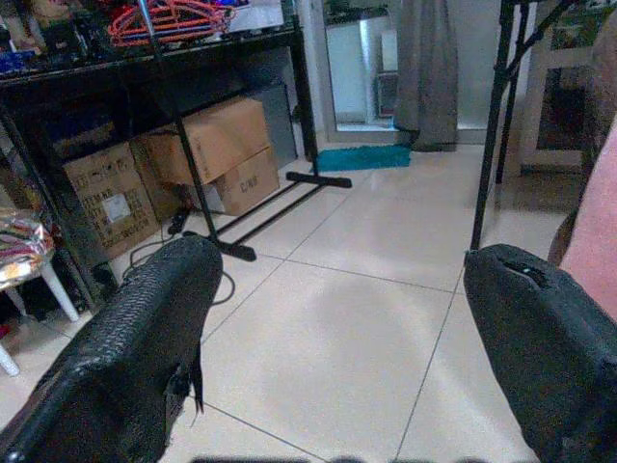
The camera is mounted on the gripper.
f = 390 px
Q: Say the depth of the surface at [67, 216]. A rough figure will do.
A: Seen from the camera, the surface at [67, 216] lies at a depth of 106 centimetres.
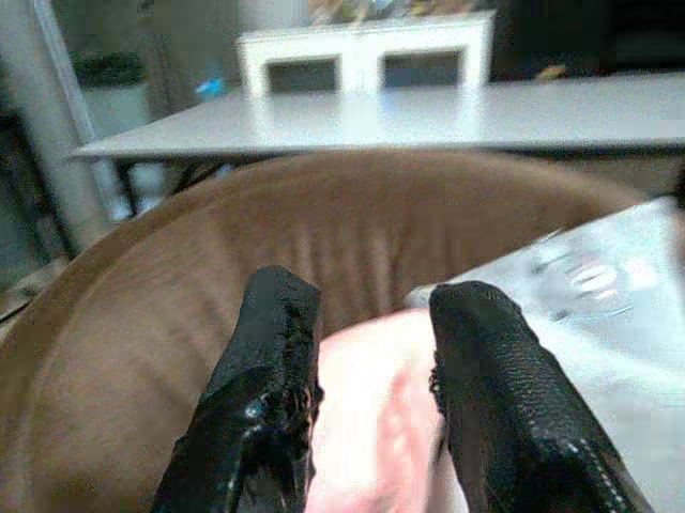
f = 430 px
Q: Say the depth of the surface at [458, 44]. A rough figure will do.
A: Seen from the camera, the surface at [458, 44] lies at a depth of 118 centimetres.
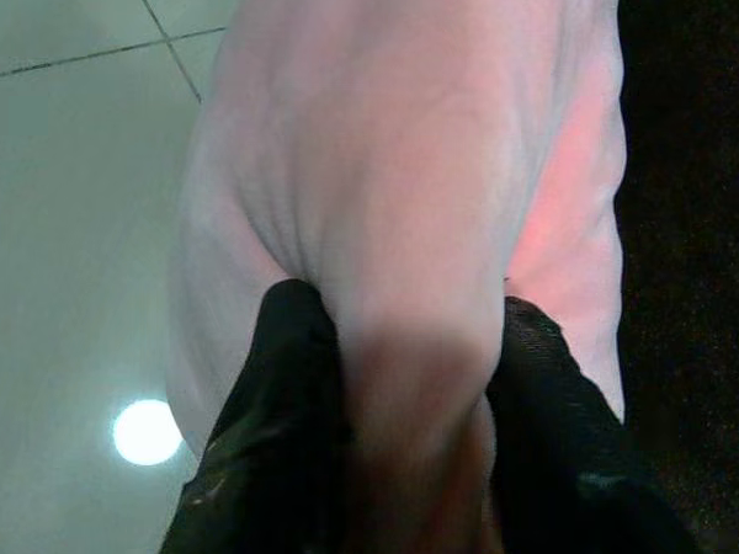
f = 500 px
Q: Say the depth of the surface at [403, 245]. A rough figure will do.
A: Seen from the camera, the surface at [403, 245] lies at a depth of 6 centimetres.
